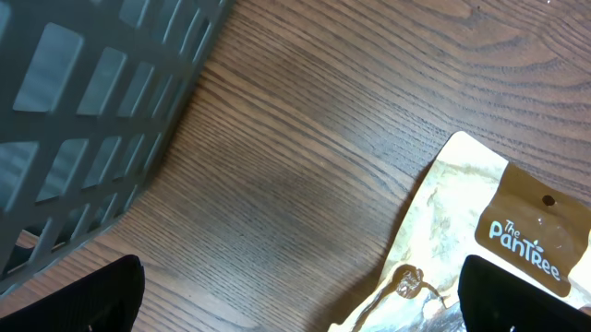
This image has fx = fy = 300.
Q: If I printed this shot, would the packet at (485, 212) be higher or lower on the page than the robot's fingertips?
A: The packet at (485, 212) is higher in the shot.
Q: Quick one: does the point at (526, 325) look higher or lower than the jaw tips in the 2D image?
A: The point at (526, 325) is lower in the 2D image.
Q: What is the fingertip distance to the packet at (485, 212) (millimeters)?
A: Measured at the fingertips, my distance to the packet at (485, 212) is 162 mm.
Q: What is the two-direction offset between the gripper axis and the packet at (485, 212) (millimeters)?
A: In the gripper frame, pointing the fingers straight at the packet at (485, 212) calls for a shift of 126 mm right and 42 mm down.
